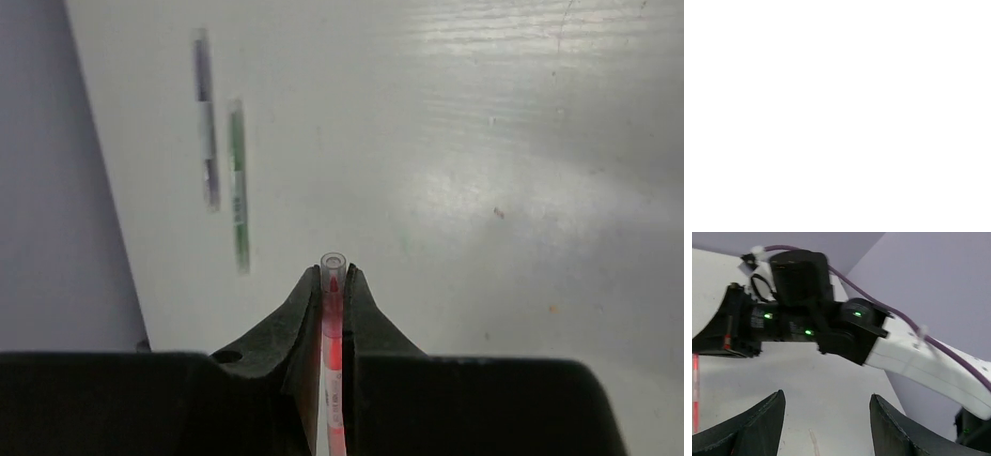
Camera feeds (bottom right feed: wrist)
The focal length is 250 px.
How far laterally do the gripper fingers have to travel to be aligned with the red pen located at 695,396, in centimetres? From here, 26.1 cm to the left.
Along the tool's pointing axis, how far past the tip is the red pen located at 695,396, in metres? That'd be 0.172 m.
